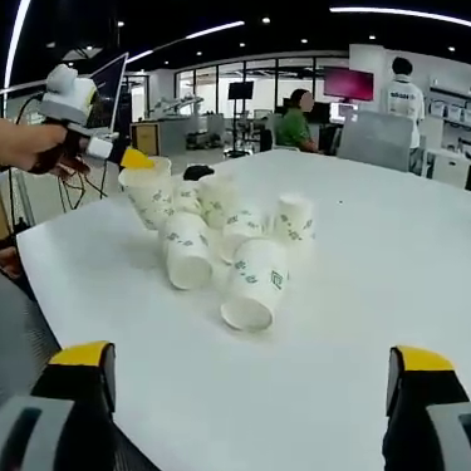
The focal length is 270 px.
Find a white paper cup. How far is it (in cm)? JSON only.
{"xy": [258, 278], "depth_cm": 25.0}
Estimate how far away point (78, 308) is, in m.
0.267
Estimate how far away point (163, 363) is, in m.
0.214
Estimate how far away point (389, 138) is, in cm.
142.9
